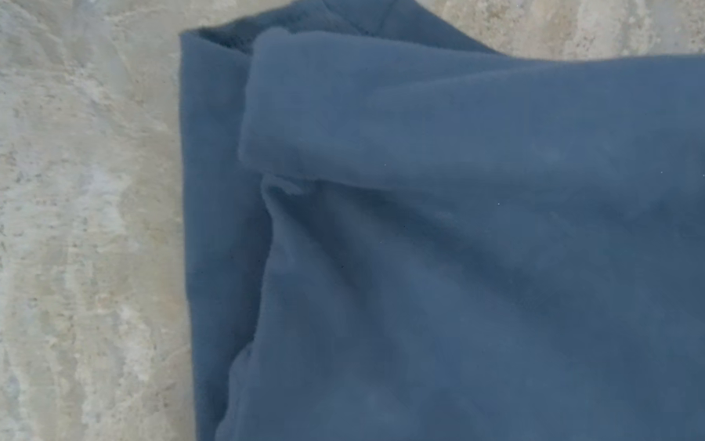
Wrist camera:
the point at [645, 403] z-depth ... 156 millimeters
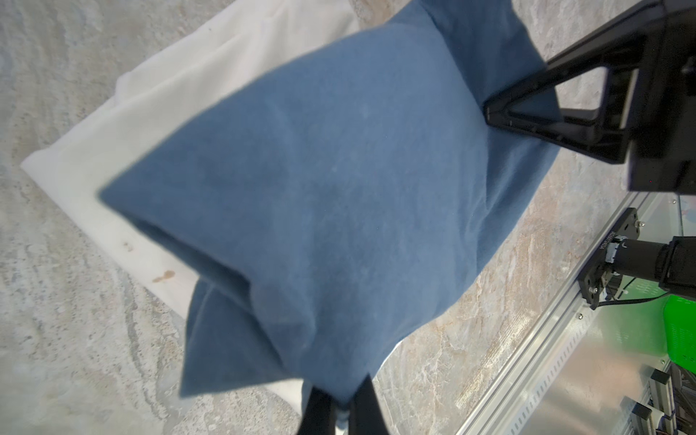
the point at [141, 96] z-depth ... 165 millimeters
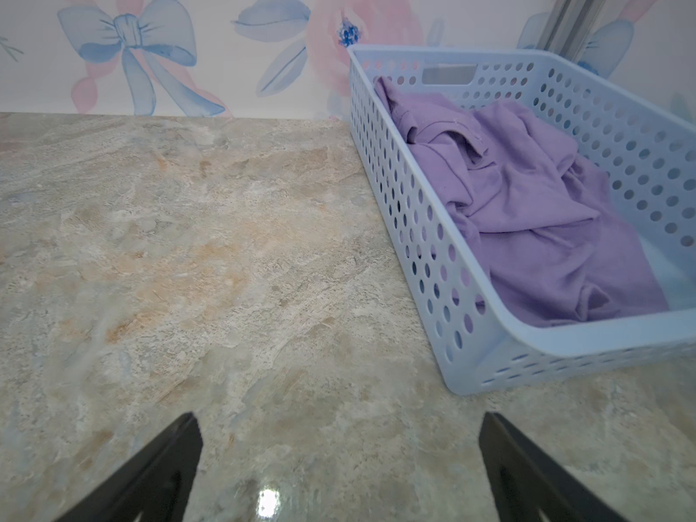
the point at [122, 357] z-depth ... 175 millimeters
